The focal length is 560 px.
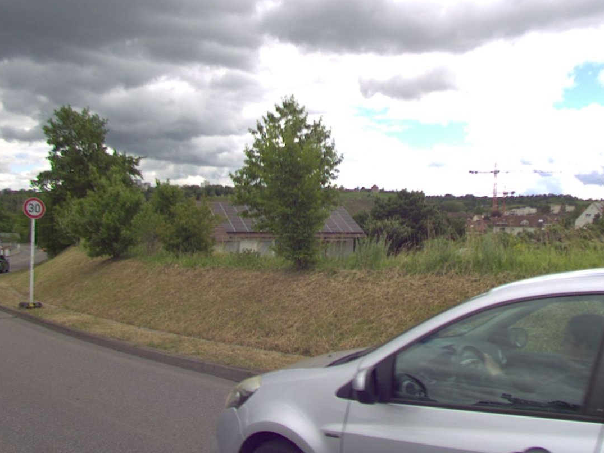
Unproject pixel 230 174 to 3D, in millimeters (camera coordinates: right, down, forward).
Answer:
(-1909, -1347, 15050)

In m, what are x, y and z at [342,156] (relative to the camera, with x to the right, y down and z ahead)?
(1.07, -1.78, 14.80)

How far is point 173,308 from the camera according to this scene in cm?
1234

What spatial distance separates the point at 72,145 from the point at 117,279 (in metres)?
36.0

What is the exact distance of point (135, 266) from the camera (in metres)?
17.6

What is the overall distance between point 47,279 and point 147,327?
513 inches

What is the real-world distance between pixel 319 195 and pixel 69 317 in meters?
6.46

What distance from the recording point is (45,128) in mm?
48661

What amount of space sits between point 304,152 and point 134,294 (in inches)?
254

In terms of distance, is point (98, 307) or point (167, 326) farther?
point (98, 307)

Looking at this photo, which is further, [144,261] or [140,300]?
[144,261]

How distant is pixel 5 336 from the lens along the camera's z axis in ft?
36.0

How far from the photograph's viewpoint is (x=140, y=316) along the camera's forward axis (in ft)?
41.8

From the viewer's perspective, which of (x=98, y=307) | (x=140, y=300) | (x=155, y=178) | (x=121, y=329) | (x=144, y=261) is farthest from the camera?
(x=155, y=178)

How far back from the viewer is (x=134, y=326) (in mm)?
11584

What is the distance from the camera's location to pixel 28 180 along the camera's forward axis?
162 feet

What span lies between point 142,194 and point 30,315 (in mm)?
7801

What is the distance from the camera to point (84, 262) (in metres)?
22.6

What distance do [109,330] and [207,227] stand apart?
7.61 meters

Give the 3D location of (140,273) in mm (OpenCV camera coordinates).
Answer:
(-4761, 1358, 16509)

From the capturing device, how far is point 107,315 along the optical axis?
13.9 m

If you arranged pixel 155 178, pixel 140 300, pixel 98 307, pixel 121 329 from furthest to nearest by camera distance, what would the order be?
1. pixel 155 178
2. pixel 98 307
3. pixel 140 300
4. pixel 121 329

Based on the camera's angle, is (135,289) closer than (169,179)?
Yes
